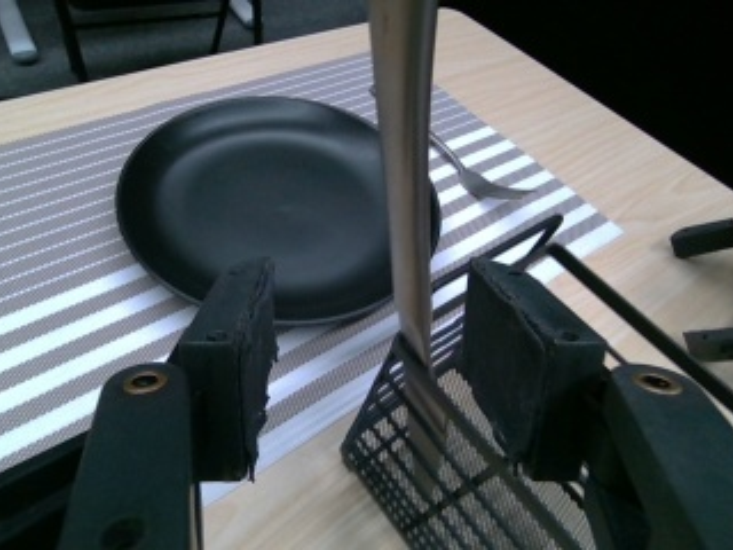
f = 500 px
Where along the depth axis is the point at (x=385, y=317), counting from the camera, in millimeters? 310 mm
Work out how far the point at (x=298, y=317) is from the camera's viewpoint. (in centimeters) 27.1 cm
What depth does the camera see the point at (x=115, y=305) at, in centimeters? 27.8 cm
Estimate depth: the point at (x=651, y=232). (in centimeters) 40.9 cm
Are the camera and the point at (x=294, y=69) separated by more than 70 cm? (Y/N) N
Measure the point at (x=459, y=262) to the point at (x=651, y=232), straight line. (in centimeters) 17.2 cm
